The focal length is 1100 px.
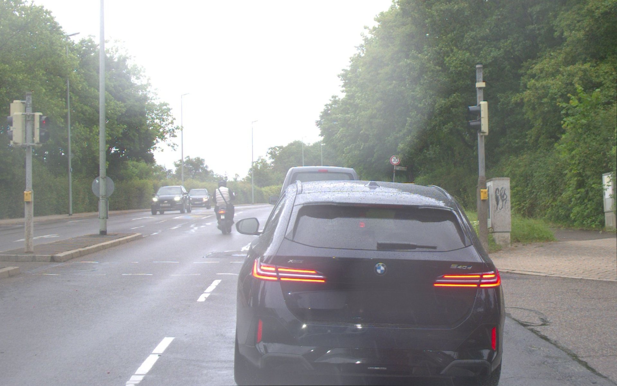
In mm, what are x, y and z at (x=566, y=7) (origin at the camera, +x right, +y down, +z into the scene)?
(8801, -6120, 37336)

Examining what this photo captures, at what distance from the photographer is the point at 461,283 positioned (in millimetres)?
6782

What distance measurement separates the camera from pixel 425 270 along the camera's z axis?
6.69 metres

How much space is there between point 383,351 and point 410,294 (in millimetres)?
380

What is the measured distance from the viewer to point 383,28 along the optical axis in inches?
2295

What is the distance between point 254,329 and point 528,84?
110ft

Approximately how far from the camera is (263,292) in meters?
6.78

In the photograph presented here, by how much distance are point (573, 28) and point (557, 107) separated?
369 centimetres

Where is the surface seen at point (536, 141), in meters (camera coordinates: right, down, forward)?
(7.99, -1.66, 38.29)

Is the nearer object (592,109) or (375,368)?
(375,368)

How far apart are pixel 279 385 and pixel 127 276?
10.6 metres

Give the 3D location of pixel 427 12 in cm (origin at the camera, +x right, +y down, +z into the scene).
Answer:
(494, -713, 4483)

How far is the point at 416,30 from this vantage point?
149ft

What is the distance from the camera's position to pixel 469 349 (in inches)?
267

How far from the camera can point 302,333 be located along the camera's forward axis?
22.1 ft

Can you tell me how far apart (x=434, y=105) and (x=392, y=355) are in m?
33.2

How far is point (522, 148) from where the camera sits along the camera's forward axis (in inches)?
1536

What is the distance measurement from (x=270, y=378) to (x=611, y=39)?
33791mm

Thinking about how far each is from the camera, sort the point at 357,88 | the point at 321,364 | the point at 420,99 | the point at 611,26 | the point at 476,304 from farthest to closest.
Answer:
the point at 357,88 → the point at 420,99 → the point at 611,26 → the point at 476,304 → the point at 321,364

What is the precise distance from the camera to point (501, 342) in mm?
6755

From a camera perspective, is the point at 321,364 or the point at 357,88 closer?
the point at 321,364

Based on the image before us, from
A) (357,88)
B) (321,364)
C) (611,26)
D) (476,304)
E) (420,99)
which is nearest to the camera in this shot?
(321,364)

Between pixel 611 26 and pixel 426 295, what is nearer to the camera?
pixel 426 295
